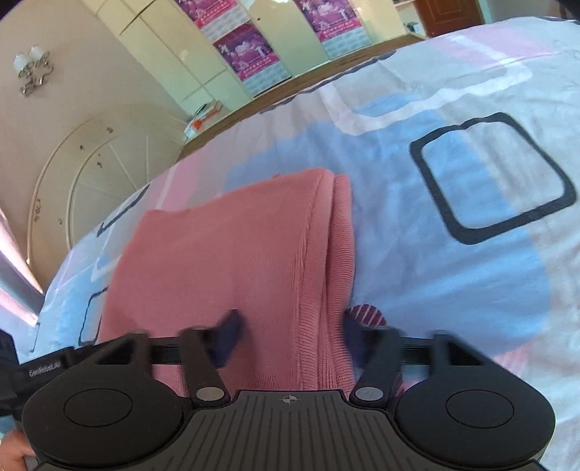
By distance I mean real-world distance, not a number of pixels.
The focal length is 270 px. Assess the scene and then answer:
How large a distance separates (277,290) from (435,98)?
23.7 centimetres

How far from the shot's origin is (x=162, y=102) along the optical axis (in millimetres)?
1895

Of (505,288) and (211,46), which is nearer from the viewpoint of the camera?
(505,288)

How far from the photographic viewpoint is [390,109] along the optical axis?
0.231 meters

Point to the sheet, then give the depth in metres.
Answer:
(454,275), 0.129 metres

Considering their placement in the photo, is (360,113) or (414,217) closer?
(414,217)

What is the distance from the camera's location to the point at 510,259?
0.112m

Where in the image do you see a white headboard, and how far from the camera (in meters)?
(98, 170), 1.194 meters

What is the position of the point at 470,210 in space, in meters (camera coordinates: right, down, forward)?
(0.112, -0.026, 0.140)

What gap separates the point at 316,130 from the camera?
278 mm

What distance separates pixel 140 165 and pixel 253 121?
59.49 inches

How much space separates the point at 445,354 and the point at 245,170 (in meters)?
0.295

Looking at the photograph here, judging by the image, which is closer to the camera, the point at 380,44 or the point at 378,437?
the point at 378,437

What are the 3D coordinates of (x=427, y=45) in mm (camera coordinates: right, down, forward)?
(201, -304, 270)

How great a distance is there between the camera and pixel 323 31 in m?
1.623

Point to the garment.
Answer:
(224, 253)

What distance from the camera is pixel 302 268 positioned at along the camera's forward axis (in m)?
0.137

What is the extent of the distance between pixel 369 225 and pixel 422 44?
34.4 cm

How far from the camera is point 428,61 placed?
0.805 ft

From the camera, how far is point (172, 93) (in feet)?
6.594
